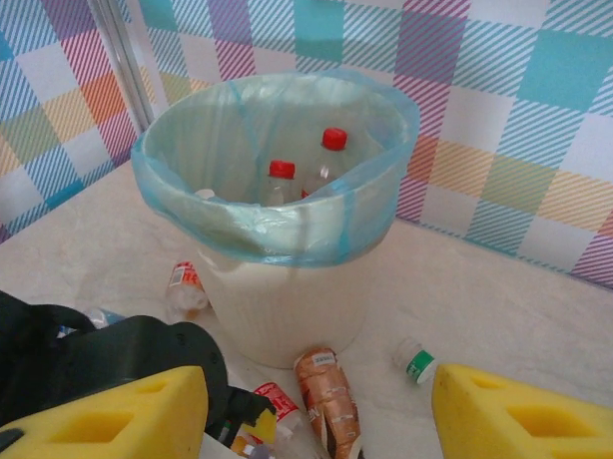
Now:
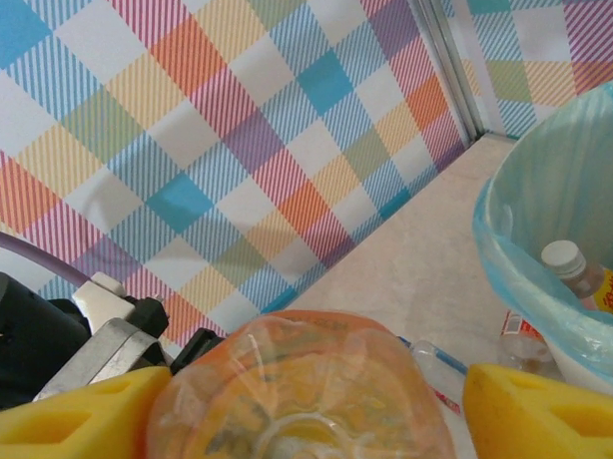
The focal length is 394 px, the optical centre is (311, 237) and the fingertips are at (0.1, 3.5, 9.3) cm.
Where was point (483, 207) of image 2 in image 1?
[141, 144]
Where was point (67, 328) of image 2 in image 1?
out of view
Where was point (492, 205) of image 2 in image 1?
[148, 143]
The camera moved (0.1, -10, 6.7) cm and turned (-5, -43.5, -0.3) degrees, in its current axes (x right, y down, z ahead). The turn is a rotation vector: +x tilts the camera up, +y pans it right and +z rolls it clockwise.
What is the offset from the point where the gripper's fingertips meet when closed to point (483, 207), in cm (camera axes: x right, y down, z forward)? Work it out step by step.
Same point in image 1: (141, 144)
Lens distortion: small
Without the rotation = (141, 144) rotated by (5, 43.5, 0.3) degrees = (456, 108)
Disparity in y = 108 - 207 = -99 px
Pixels from centre = 108 - 237 = -129 px
Depth = (focal length * move down - pixels from centre * move ahead) / disparity = (394 * (-10) - (-129) * 6.7) / (-99) = (-3940 - (-864.3)) / (-99) = -3075.7 / (-99) = 31.1 cm
Right of the camera: about 13.7 cm
Down from the camera: about -2.5 cm
From the fingertips = (right, down, depth) - fingertips = (13.7, -2.5, 31.1) - (0.1, 3.5, 9.3) = (13.6, -6.0, 21.8) cm
If I closed now, would that point be between the fingertips? no
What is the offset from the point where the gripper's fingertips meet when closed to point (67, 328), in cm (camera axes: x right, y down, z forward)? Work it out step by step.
Same point in image 1: out of view, so can't triangulate
Estimated depth: about 23.7 cm
Right of the camera: about -14.9 cm
Down from the camera: about 5.5 cm
From the fingertips = (right, down, depth) - fingertips = (-14.9, 5.5, 23.7) - (0.1, 3.5, 9.3) = (-15.0, 2.0, 14.4) cm
If I closed now, would that point be between the fingertips? no
